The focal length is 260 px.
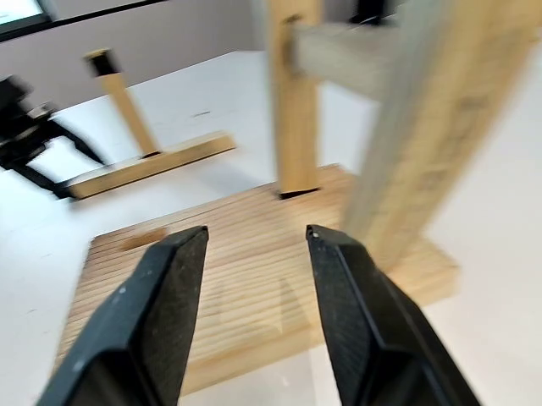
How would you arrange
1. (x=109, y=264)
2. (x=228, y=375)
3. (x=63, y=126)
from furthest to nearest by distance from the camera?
(x=63, y=126) > (x=109, y=264) > (x=228, y=375)

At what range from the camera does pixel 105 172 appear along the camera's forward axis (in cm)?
32.1

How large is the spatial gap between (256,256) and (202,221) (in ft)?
0.21

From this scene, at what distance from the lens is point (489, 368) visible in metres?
0.12

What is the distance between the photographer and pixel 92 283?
181 millimetres

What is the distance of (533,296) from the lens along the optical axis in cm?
14.4

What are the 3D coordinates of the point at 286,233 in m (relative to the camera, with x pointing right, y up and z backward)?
(0.014, -0.011, -0.182)

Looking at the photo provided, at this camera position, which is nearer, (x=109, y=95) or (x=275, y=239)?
(x=275, y=239)

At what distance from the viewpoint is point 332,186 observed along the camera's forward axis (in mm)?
212

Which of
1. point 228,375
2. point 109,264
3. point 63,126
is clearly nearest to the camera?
point 228,375

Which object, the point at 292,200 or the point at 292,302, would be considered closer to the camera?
the point at 292,302

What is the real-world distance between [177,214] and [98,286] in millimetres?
76

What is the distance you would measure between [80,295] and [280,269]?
0.455ft

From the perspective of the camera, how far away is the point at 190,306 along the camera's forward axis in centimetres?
8.1

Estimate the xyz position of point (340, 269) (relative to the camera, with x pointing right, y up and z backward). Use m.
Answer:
(0.019, -0.013, -0.066)

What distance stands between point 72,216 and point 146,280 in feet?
1.00

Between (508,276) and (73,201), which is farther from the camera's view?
(73,201)

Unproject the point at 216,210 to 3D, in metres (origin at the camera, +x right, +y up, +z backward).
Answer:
(-0.043, 0.006, -0.216)

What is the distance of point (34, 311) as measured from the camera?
20.1cm

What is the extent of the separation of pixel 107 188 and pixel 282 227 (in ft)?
0.85

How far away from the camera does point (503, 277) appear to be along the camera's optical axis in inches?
6.12

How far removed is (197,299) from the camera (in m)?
0.09

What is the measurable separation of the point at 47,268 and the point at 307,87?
0.27 metres
